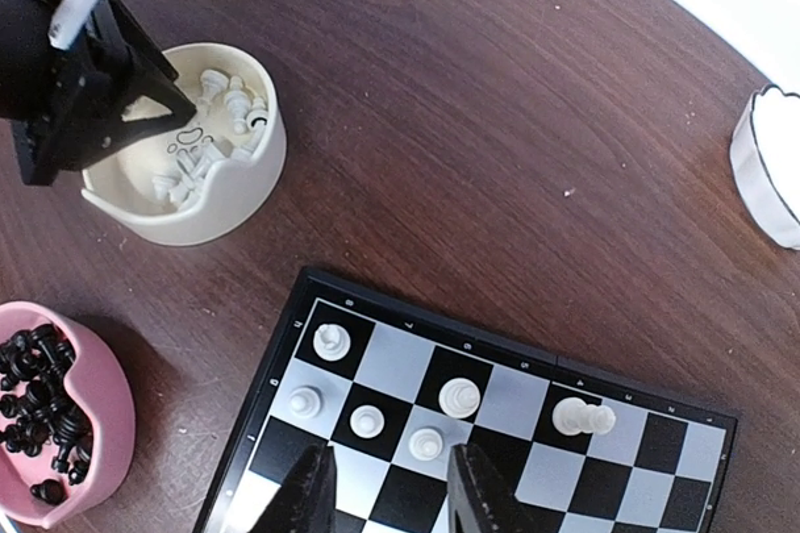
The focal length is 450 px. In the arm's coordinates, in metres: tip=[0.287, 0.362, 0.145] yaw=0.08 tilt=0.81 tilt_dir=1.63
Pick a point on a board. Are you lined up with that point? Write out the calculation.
Board: pixel (640, 484)
Spot straight below the gripper: (388, 436)
Offset right in the picture ≈ 0.136 m
Offset up in the picture ≈ -0.042 m
Picture right, in the arm's axes = (cos(yaw), sin(yaw)) = (cos(0.08), sin(0.08)) = (0.997, 0.080)
Picture up, in the arm's axes = (-sin(yaw), cos(yaw)) = (-0.080, 0.997)
Move = offset right * picture right + offset up * picture up = 0.136 * (0.997, 0.080) + (-0.042) * (-0.080, 0.997) = (0.139, -0.031) m
Target = tip + move = (0.287, 0.362) + (0.139, -0.031) = (0.426, 0.331) m
Length of the move = sqrt(0.139^2 + (-0.031)^2) = 0.142 m
Lined up (within 0.02 m)? 0.142 >= 0.02, so no
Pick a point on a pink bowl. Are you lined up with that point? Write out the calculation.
Pink bowl: pixel (108, 383)
Spot straight below the gripper: (388, 436)
Offset right in the picture ≈ -0.146 m
Offset up in the picture ≈ 0.017 m
Picture right, in the arm's axes = (cos(yaw), sin(yaw)) = (cos(0.08), sin(0.08)) = (0.997, 0.080)
Picture up, in the arm's axes = (-sin(yaw), cos(yaw)) = (-0.080, 0.997)
Move = offset right * picture right + offset up * picture up = -0.146 * (0.997, 0.080) + 0.017 * (-0.080, 0.997) = (-0.147, 0.005) m
Target = tip + move = (0.287, 0.362) + (-0.147, 0.005) = (0.140, 0.367) m
Length of the move = sqrt((-0.147)^2 + 0.005^2) = 0.147 m
Lined up (within 0.02 m)? 0.147 >= 0.02, so no
